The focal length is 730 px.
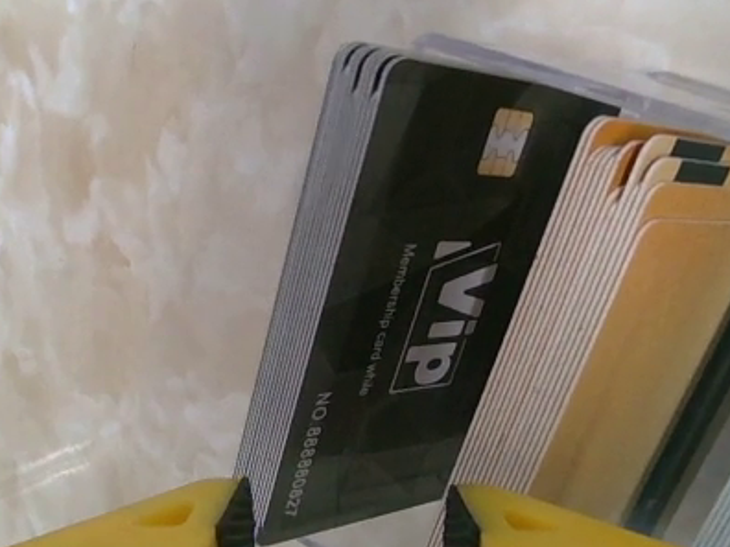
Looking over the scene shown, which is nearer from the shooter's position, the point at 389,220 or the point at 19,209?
the point at 389,220

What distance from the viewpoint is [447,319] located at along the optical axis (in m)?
0.126

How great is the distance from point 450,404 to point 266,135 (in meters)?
0.111

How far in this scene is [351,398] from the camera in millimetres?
124

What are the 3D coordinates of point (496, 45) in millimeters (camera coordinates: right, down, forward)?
(31, -54, 171)

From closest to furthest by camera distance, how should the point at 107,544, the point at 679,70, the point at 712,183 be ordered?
the point at 107,544, the point at 712,183, the point at 679,70

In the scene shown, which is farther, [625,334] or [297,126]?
[297,126]

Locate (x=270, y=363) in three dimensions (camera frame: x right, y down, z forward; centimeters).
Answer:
(-1.6, 1.5, 11.9)

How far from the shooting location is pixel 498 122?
0.111 meters

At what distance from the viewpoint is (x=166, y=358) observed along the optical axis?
0.261m

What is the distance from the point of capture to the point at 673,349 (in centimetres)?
11.4

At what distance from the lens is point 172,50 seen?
23.1 cm

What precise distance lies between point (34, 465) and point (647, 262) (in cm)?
31.2

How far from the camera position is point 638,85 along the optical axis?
155 millimetres

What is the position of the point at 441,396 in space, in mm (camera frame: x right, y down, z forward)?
(14, 23, 136)

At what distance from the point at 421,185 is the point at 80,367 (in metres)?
0.228

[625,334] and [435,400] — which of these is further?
[435,400]

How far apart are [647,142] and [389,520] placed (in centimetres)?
15.3

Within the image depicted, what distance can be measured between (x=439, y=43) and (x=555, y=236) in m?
0.094

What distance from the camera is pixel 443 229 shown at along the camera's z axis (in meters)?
0.116

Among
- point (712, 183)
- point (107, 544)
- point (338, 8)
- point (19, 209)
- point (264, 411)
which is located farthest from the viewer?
point (19, 209)

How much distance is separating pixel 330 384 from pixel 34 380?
0.243 m

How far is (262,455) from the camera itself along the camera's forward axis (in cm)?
12.4
